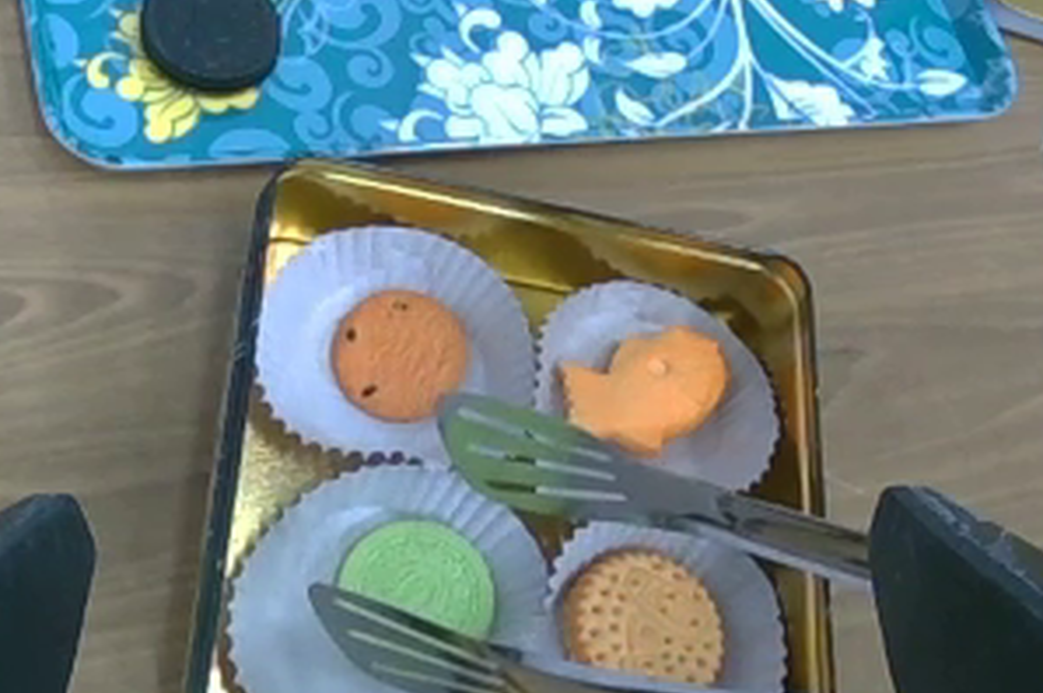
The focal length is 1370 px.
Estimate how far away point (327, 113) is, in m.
0.453
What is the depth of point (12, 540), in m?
0.130
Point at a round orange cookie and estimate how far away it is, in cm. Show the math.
Pixel: (638, 614)
Endpoints: (566, 597), (724, 628)
Apparent span = sqrt((724 - 566)^2 + (628 - 597)^2) = 161 px
Physical span ≈ 4.9 cm
Depth = focal length * physical span / apparent span = 1370 * 4.9 / 161 = 41.7 cm
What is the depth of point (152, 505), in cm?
38.6
